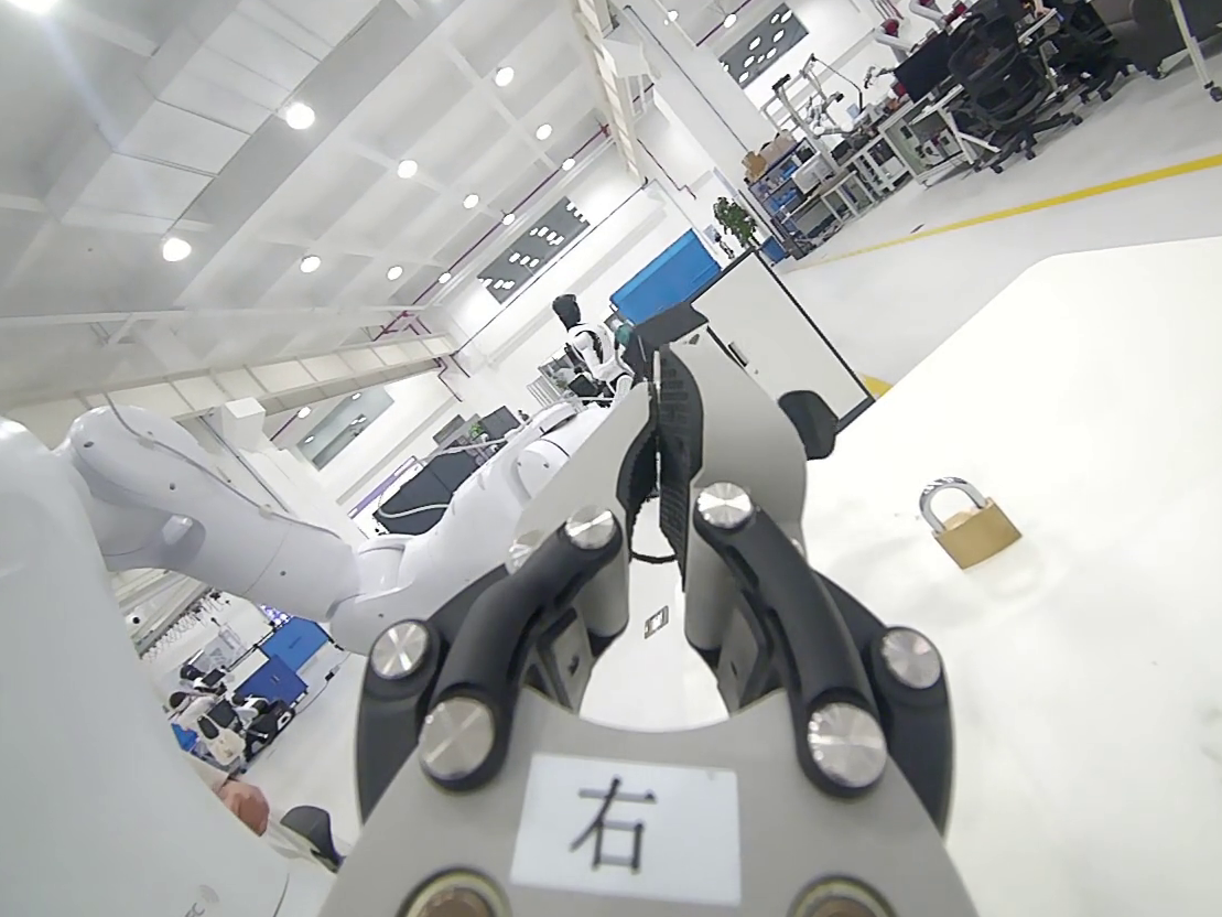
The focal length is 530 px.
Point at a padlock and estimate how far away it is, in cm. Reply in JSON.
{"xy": [983, 530], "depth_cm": 34.3}
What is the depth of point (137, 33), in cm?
218.7
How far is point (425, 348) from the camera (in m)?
6.287
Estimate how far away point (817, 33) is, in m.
6.140
